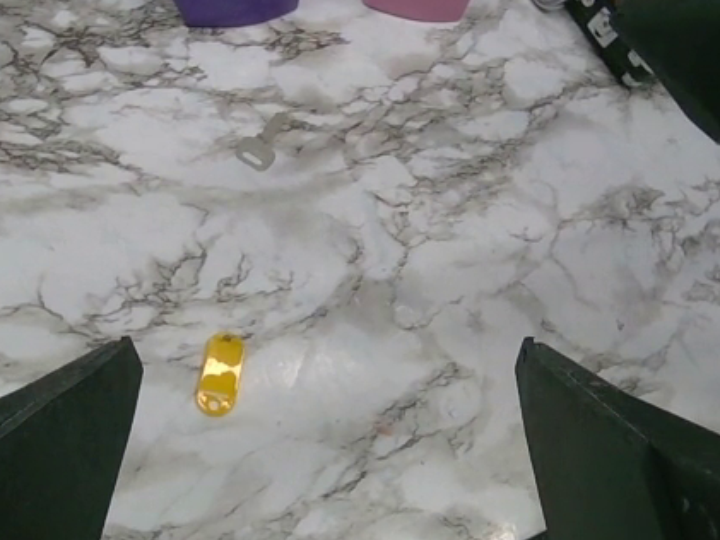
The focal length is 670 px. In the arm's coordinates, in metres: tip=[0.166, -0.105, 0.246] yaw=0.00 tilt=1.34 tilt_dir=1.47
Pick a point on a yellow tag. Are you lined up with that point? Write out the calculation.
Yellow tag: pixel (219, 381)
Where the gripper would land if it went straight down: (176, 491)
Error right in the image: about 0.017 m
Error up in the image: about 0.060 m
Image right, in the arm's axes = (cos(yaw), sin(yaw)) = (cos(0.00), sin(0.00)) = (1.000, 0.000)
Image up, in the arm's axes = (-sin(yaw), cos(yaw)) = (0.000, 1.000)
Move = error right * image right + error up * image up = 0.017 * (1.000, 0.000) + 0.060 * (0.000, 1.000) = (0.017, 0.060) m
New position = tip + move = (0.166, -0.105) + (0.017, 0.060) = (0.183, -0.045) m
Distance to move = sqrt(0.017^2 + 0.060^2) = 0.062 m
Lined up (within 0.02 m)? 0.062 >= 0.02, so no
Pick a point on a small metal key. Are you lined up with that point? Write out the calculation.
Small metal key: pixel (253, 151)
Where the gripper would land if it went straight down: (176, 491)
Error right in the image: about 0.027 m
Error up in the image: about 0.219 m
Image right, in the arm's axes = (cos(yaw), sin(yaw)) = (cos(0.00), sin(0.00)) = (1.000, 0.000)
Image up, in the arm's axes = (-sin(yaw), cos(yaw)) = (0.000, 1.000)
Move = error right * image right + error up * image up = 0.027 * (1.000, 0.000) + 0.219 * (0.000, 1.000) = (0.027, 0.219) m
New position = tip + move = (0.166, -0.105) + (0.027, 0.219) = (0.193, 0.114) m
Distance to move = sqrt(0.027^2 + 0.219^2) = 0.221 m
Lined up (within 0.02 m)? 0.221 >= 0.02, so no
